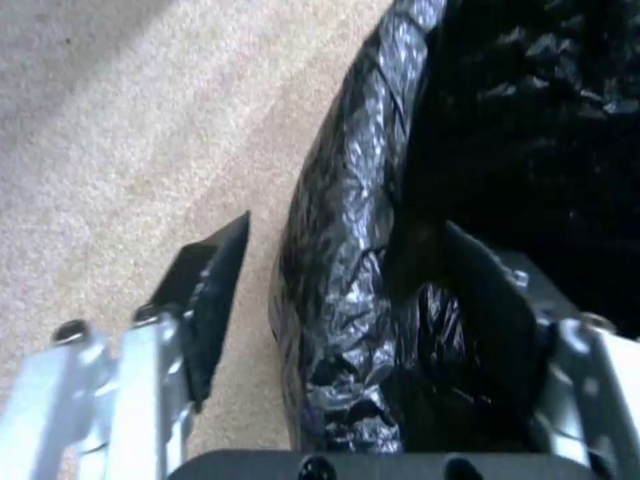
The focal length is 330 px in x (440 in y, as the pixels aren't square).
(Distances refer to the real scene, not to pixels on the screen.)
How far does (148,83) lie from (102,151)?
70mm

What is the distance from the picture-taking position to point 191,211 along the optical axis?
0.33m

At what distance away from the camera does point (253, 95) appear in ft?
1.20

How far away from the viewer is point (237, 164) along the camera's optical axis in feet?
1.14

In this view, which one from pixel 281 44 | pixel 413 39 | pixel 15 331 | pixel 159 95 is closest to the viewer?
pixel 413 39

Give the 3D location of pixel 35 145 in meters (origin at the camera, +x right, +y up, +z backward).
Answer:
(-0.258, 0.064, -0.293)

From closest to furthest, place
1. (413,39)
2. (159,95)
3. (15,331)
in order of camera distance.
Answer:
(413,39), (15,331), (159,95)

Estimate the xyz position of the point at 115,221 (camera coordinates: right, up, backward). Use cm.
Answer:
(-19.1, 1.3, -30.3)

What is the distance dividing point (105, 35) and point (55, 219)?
0.15m

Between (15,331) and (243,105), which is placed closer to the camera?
(15,331)

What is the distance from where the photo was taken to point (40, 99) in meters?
0.30

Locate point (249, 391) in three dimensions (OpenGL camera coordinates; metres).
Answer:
(-0.067, -0.111, -0.316)

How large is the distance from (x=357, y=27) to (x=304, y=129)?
0.436 feet

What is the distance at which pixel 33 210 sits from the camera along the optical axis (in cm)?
28.5

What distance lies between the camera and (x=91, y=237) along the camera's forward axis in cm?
29.6

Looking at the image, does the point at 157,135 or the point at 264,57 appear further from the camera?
the point at 264,57

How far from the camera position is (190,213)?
0.33 meters

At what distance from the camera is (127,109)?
0.32 metres

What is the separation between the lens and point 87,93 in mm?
313

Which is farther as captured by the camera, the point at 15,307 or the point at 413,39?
the point at 15,307

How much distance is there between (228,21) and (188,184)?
0.15 metres

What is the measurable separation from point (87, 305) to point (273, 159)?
0.20 m

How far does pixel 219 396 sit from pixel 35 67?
11.37 inches
